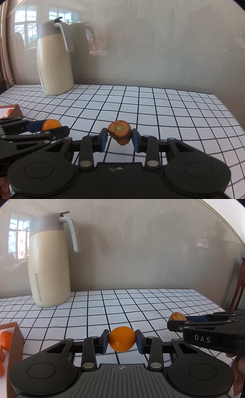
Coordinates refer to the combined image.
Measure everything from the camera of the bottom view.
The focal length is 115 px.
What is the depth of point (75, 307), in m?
0.302
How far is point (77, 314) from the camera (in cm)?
27.0
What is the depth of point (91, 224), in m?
0.322
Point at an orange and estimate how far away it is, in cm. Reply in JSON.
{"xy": [122, 339], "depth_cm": 12.6}
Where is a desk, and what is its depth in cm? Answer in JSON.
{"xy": [95, 306], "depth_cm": 31.2}
